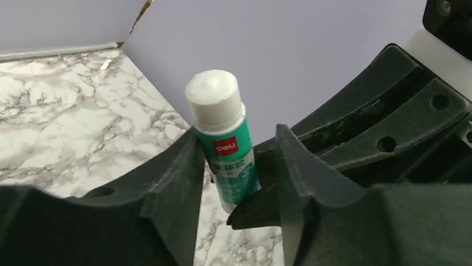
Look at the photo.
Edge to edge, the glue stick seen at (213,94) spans 0.7 in.
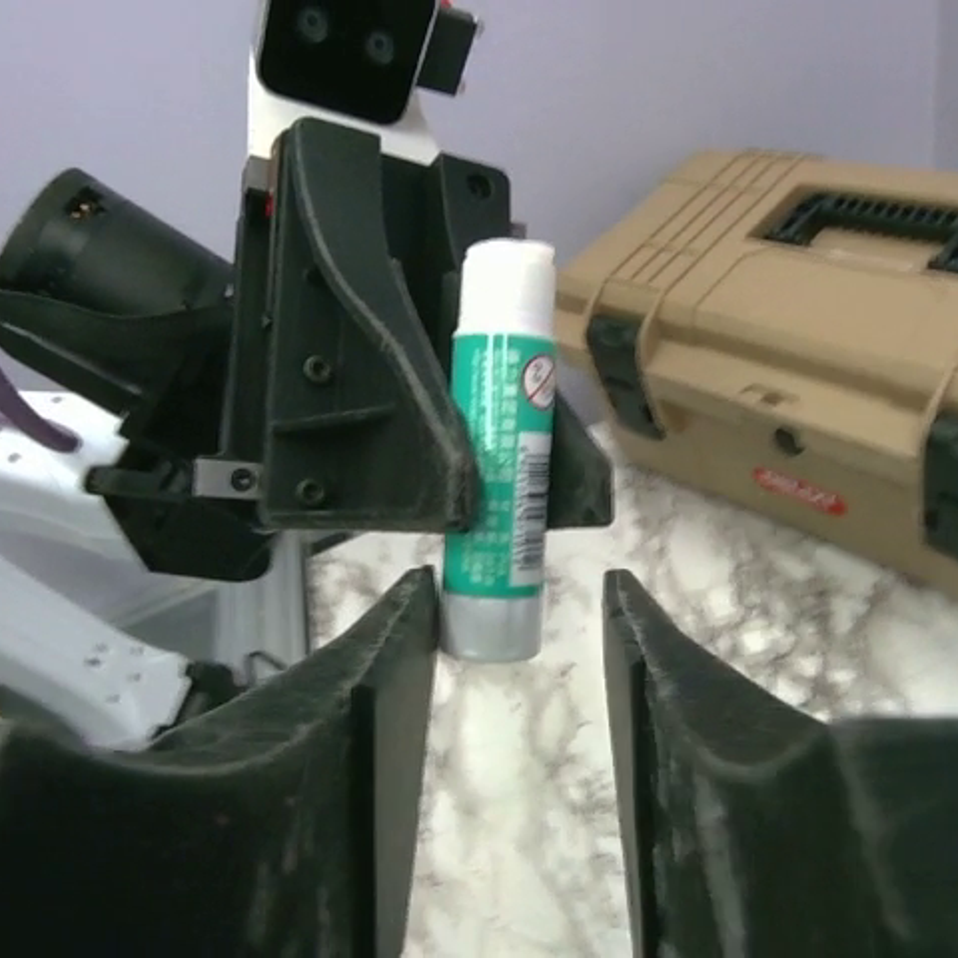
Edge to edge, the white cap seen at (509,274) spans 0.7 in.
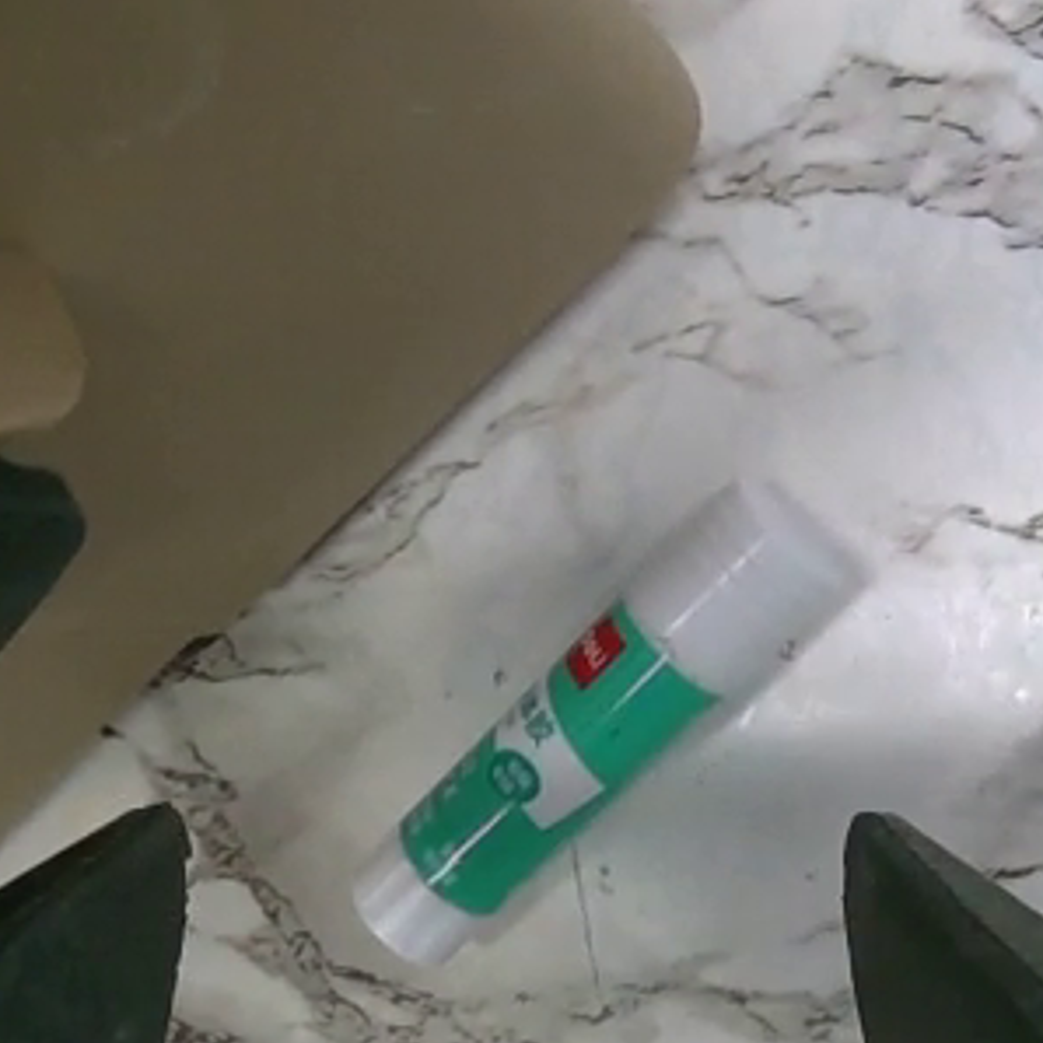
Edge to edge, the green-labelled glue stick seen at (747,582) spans 0.7 in.
